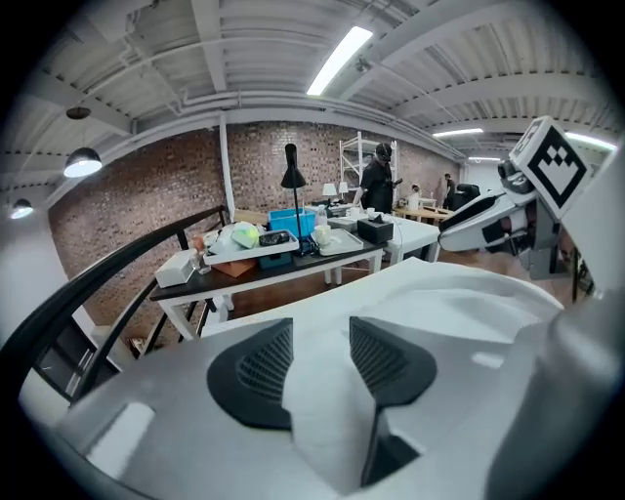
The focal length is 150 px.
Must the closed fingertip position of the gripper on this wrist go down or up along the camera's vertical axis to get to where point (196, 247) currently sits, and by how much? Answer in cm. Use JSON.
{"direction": "up", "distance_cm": 4.8}

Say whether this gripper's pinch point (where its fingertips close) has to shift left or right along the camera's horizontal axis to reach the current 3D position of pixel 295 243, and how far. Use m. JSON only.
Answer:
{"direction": "left", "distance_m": 0.096}

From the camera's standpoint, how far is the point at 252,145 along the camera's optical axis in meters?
2.12

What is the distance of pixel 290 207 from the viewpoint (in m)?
2.71

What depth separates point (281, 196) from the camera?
8.485ft

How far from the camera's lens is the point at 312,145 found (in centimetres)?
248.7

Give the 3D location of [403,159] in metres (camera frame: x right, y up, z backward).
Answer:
(2.345, 2.352, -3.322)

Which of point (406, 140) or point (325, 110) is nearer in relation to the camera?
point (325, 110)

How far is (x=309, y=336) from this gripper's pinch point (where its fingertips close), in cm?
23.1

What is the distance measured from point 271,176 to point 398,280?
261.5 centimetres

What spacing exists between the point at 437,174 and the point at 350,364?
20.476 ft

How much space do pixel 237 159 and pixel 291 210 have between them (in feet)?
5.95

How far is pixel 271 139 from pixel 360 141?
5.000ft

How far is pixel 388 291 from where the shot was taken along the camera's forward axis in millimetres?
405

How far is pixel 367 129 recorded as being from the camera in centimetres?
269.6

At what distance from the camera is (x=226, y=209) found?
2.29m

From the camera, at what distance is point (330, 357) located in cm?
24.0

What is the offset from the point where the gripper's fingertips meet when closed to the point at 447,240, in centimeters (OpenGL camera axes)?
(15.5, 6.1, -3.9)

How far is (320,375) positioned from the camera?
0.686ft

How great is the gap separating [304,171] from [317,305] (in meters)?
2.72

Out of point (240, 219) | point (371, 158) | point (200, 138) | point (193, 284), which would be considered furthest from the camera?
point (371, 158)

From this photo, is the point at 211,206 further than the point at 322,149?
No

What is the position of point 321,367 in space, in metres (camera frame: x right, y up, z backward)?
(0.009, -0.219, -0.223)

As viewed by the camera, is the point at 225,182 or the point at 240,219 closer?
the point at 240,219

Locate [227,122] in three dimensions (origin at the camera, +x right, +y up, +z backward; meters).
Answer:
(-1.496, 2.072, -1.803)

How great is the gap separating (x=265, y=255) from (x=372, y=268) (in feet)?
1.99

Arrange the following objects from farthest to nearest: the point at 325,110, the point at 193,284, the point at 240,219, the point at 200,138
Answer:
the point at 325,110, the point at 200,138, the point at 240,219, the point at 193,284
